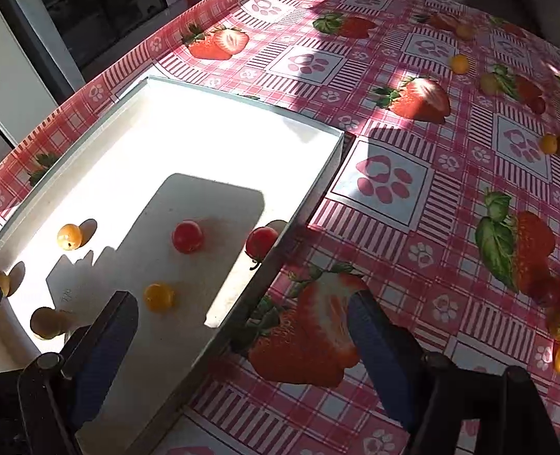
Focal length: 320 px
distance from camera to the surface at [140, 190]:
24.2 cm
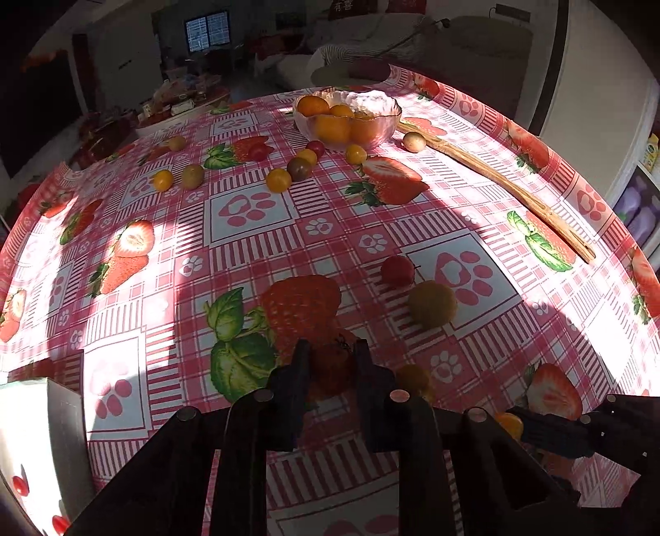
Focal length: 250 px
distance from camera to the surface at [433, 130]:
30.2 cm
